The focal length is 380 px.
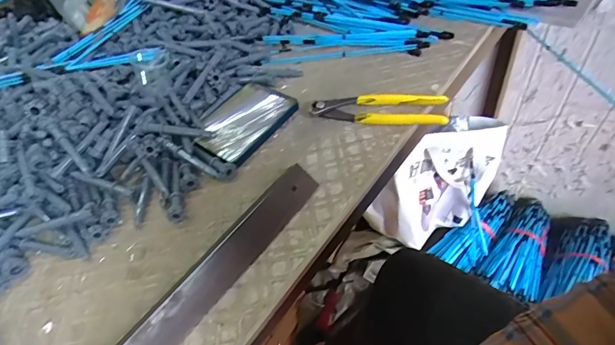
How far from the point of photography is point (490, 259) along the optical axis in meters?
0.90

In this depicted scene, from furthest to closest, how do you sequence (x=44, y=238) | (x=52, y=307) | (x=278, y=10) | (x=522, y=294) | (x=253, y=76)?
(x=522, y=294)
(x=278, y=10)
(x=253, y=76)
(x=44, y=238)
(x=52, y=307)

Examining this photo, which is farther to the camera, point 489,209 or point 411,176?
point 489,209

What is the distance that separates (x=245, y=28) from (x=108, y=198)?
1.116 ft

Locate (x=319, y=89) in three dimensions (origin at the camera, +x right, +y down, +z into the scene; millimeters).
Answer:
(17, -115, 519)

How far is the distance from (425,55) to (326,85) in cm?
13.9

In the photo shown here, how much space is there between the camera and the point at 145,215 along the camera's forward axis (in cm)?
43.4

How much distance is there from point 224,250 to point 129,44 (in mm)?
387

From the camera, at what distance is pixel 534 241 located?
886mm

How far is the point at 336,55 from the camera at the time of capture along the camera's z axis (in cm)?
54.6

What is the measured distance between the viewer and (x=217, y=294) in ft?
1.17

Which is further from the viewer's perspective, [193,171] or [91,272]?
[193,171]

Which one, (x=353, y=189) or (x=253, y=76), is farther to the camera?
(x=253, y=76)

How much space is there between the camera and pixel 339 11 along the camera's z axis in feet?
1.93

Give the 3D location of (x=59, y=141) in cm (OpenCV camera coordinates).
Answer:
(-30.4, -3.8, 46.1)

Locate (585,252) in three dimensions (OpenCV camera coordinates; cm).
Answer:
(62.8, 18.2, 85.0)

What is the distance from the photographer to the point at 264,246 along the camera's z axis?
0.38 meters

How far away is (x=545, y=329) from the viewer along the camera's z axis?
0.970 ft

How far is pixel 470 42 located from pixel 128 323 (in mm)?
528

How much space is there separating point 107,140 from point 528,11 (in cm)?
56.8

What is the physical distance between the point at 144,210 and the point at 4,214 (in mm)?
169

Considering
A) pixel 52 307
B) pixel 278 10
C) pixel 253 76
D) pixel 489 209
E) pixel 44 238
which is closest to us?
pixel 52 307

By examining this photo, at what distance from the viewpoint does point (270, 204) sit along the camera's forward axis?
392 mm
